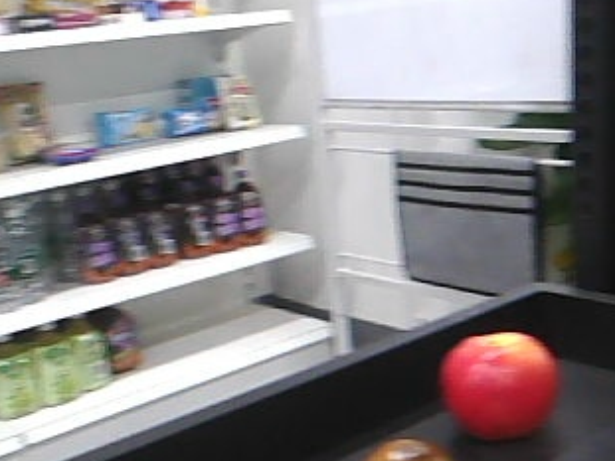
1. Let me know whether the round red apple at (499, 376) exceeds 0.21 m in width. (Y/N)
N
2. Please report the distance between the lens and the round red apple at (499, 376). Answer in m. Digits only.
0.804
